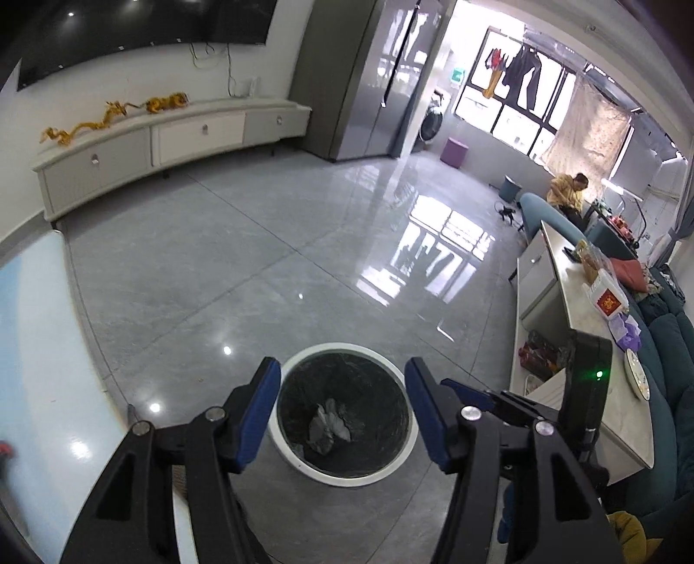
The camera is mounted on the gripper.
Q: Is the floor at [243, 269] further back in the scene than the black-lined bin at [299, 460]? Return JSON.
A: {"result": true}
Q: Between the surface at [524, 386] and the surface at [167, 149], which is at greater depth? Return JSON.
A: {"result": "surface at [167, 149]"}
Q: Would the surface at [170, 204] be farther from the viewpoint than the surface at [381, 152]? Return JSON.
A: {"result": false}
